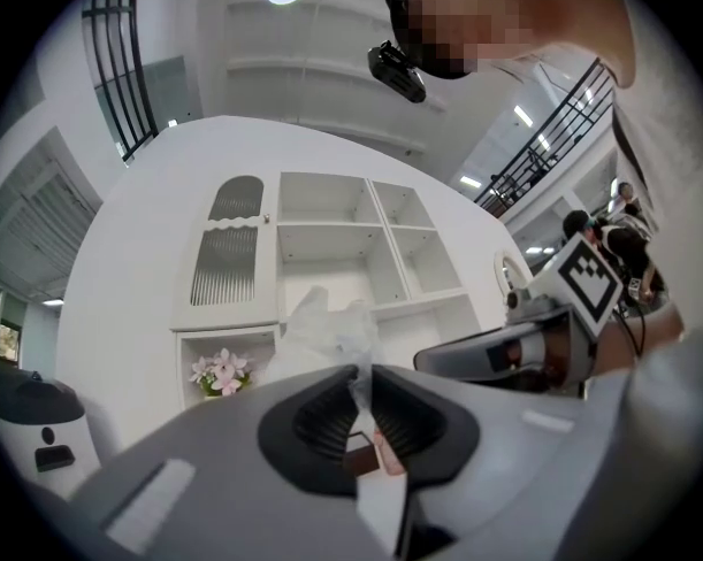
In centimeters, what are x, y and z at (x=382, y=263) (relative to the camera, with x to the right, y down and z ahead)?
(12.2, -6.6, 67.5)

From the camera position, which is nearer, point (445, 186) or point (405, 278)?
point (405, 278)

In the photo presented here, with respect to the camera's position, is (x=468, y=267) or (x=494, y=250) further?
(x=494, y=250)

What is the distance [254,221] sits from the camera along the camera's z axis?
0.502 metres

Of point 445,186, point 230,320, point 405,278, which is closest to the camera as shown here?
point 230,320

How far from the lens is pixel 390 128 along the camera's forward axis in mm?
3386

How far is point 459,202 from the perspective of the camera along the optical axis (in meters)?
1.459

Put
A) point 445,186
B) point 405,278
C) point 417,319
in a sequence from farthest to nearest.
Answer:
point 445,186
point 417,319
point 405,278

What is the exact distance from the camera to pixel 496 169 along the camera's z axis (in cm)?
367.8

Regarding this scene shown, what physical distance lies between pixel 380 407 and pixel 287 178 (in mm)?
840

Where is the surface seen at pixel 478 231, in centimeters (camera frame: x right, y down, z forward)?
(114.3, -44.7, 133.0)

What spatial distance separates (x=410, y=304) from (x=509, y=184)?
15.954 ft

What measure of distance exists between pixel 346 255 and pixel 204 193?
2.089 ft

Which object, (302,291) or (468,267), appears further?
(468,267)

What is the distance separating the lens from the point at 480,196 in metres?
3.334

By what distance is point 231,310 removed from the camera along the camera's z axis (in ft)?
1.258

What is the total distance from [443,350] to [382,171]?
1.486 m

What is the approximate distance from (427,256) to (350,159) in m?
1.028

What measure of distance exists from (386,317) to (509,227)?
331.0 cm

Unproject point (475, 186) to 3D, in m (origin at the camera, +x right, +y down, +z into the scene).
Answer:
(3.928, -3.009, 4.401)

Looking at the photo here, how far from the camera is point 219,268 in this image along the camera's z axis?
41.9 cm

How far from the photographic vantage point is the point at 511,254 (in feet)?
4.223

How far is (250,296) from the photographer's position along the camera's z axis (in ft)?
1.353
